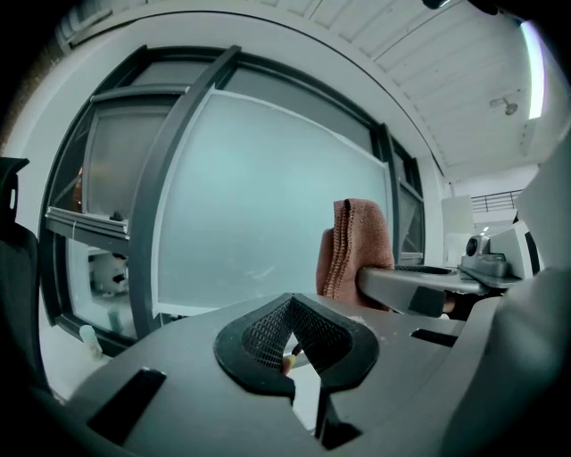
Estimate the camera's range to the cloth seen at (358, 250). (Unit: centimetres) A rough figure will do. ~11 centimetres.
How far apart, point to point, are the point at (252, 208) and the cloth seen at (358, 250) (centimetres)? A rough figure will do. ~59 centimetres.
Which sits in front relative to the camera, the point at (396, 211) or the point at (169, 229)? The point at (169, 229).
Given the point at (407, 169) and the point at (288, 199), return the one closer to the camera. The point at (288, 199).
